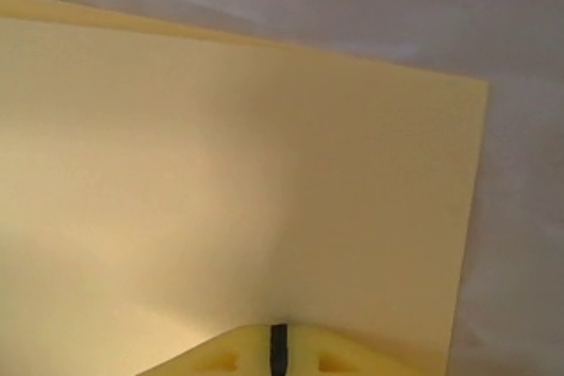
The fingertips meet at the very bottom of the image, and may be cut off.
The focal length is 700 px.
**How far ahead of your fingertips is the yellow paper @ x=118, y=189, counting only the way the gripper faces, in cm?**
1.1 centimeters more.

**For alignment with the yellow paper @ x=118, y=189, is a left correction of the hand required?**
yes

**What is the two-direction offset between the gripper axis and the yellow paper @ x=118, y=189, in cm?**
The gripper should go 2.2 centimeters left and 2.0 centimeters up.

